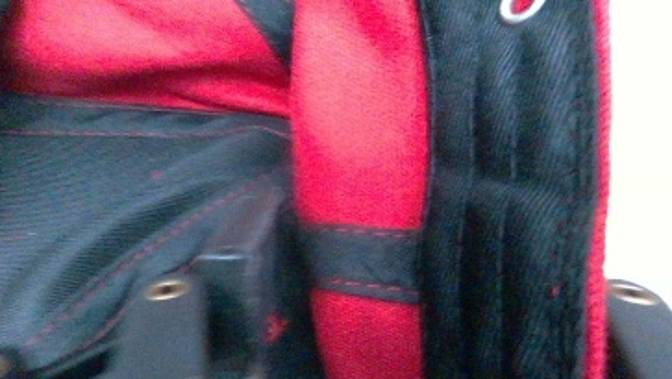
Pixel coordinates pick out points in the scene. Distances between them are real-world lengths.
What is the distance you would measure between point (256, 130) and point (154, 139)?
0.025 metres

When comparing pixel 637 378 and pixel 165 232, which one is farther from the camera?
pixel 165 232

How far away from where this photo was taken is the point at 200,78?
9.9 centimetres

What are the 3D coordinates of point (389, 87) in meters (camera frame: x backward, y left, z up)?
(-0.080, -0.011, 0.020)

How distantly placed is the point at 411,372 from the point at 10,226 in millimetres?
93

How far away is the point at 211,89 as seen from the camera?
3.98 inches

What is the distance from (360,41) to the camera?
0.257 ft

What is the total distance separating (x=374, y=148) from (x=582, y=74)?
0.033 metres

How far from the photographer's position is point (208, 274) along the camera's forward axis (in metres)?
0.065

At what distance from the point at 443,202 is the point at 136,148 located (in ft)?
0.242

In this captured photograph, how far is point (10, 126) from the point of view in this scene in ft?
0.320

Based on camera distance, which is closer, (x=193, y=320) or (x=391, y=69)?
(x=193, y=320)

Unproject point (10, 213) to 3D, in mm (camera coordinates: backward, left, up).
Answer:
(-90, 74, -6)

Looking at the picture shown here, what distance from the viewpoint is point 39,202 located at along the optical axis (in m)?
0.091

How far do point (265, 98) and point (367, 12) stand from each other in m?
0.037

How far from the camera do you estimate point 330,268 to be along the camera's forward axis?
75 mm

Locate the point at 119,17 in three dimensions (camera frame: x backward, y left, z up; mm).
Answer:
(-94, 51, 40)

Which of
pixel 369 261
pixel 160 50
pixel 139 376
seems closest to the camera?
pixel 139 376

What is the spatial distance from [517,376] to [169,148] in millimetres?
87

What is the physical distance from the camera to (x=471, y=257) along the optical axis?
0.216 ft

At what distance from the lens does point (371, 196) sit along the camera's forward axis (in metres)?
0.074

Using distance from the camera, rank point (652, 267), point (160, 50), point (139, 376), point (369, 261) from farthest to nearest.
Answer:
1. point (652, 267)
2. point (160, 50)
3. point (369, 261)
4. point (139, 376)

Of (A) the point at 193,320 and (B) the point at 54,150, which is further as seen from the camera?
(B) the point at 54,150
